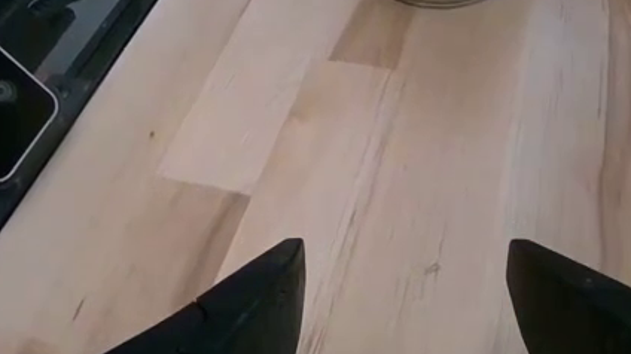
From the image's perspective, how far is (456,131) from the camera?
0.601 ft

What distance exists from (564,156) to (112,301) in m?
0.171

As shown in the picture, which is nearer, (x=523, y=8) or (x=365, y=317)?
(x=365, y=317)

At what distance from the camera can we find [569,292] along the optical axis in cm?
7.6

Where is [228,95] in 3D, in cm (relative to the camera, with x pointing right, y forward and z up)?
(-3.7, 21.7, 3.6)

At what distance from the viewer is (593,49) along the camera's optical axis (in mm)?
189

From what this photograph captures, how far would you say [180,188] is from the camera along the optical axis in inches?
7.79

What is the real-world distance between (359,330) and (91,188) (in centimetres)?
12.6

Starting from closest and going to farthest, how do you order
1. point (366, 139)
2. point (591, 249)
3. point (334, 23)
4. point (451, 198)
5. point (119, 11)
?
point (591, 249), point (451, 198), point (366, 139), point (334, 23), point (119, 11)

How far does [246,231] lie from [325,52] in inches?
3.52

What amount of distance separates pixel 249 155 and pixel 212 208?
0.026 m

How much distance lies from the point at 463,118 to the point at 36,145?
17.4cm

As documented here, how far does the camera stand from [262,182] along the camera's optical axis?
0.627 ft

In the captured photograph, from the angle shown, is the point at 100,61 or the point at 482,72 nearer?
the point at 482,72

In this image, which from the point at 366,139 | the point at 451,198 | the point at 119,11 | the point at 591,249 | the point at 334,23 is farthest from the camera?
the point at 119,11

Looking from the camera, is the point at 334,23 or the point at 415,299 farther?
the point at 334,23

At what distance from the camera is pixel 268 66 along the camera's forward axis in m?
0.221

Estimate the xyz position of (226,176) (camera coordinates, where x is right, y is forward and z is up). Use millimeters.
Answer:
(-34, 196, 0)

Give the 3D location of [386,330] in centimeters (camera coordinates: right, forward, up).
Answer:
(2.3, 15.2, -4.9)

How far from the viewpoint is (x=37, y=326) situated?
18.1 centimetres

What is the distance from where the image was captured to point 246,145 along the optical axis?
20.2cm

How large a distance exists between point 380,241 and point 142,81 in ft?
0.453

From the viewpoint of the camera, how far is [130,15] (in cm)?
25.4
